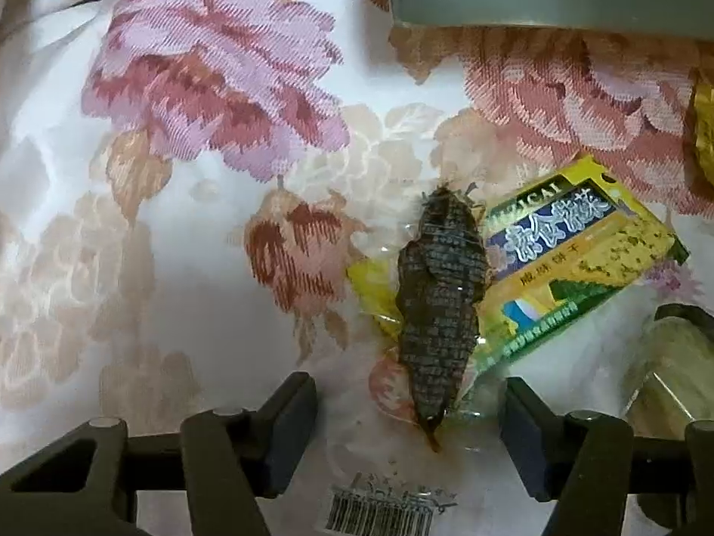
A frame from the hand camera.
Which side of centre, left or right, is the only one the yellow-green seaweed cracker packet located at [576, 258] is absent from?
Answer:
left
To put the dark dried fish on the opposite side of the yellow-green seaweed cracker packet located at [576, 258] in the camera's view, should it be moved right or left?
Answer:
right
